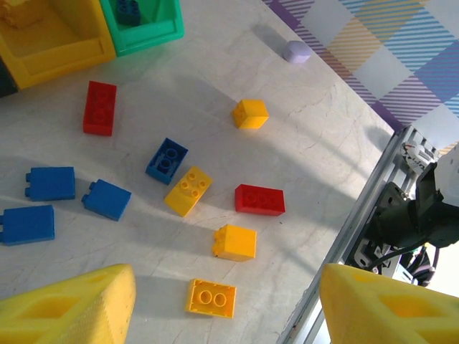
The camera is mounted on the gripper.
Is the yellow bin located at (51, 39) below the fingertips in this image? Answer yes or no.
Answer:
No
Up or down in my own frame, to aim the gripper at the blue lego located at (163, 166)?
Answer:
down
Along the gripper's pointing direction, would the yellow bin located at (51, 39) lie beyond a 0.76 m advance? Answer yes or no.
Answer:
No
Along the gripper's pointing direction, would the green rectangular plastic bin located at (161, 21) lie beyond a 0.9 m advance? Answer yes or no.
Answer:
No
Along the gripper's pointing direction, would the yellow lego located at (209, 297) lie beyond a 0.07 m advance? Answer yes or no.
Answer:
Yes
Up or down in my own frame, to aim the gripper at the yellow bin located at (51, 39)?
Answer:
up
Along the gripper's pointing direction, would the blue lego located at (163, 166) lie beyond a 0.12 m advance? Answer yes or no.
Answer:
Yes
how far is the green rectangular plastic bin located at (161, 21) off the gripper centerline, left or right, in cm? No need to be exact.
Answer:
left: 9
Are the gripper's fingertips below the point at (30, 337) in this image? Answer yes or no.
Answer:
No
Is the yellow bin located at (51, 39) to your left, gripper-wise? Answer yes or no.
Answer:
Yes
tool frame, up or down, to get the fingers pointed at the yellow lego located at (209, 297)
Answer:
down
